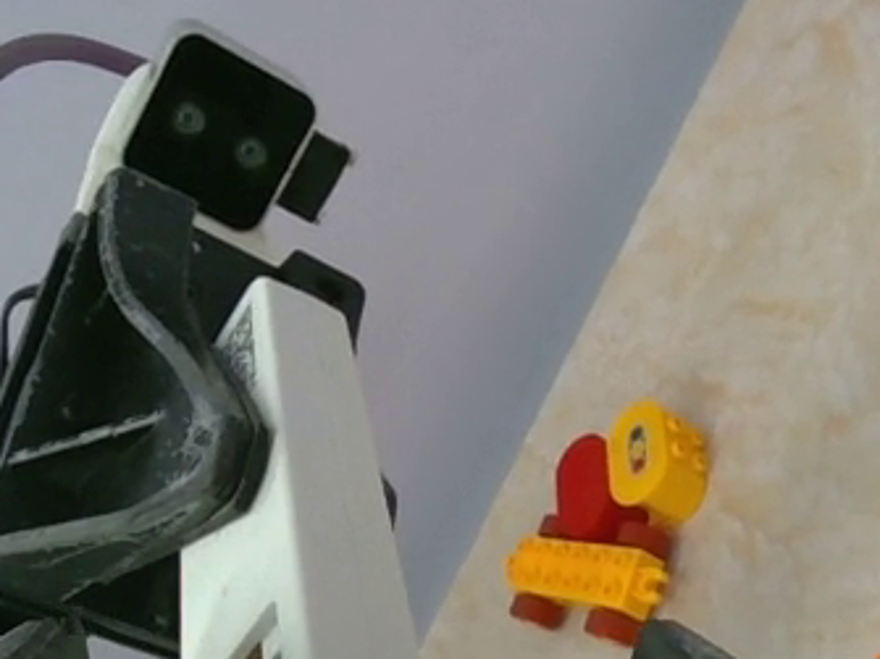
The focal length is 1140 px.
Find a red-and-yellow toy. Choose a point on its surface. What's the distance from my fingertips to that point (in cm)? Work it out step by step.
Where the fingertips would meet: at (353, 645), depth ≈ 14.9 cm
Red-and-yellow toy: at (626, 473), depth ≈ 59.2 cm
Forward = object depth − fingertip depth = 59.2 − 14.9 = 44.3 cm
Right of the fingertips ≈ 13.0 cm
Down from the fingertips ≈ -2.8 cm
Distance = √(forward² + right² + down²) = √(44.3² + 13.0² + (-2.8)²) = 46.3 cm
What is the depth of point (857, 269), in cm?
56.4
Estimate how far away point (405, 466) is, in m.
0.772
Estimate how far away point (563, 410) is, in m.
0.716
